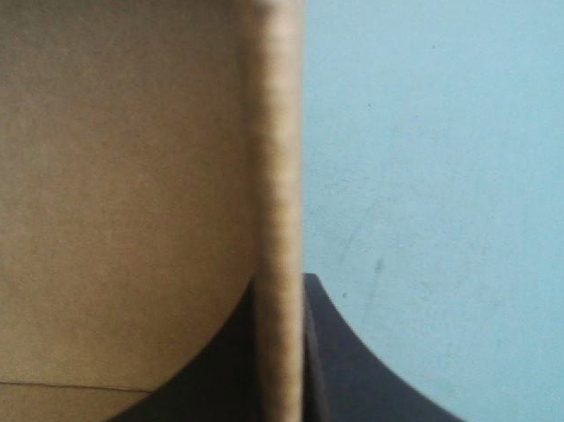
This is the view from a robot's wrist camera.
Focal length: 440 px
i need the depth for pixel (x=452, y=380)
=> 14 in
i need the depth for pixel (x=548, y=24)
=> 17 in
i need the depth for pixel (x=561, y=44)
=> 16 in
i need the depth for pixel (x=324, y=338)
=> 3 in
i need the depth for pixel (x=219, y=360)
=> 3 in
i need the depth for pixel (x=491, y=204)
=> 15 in
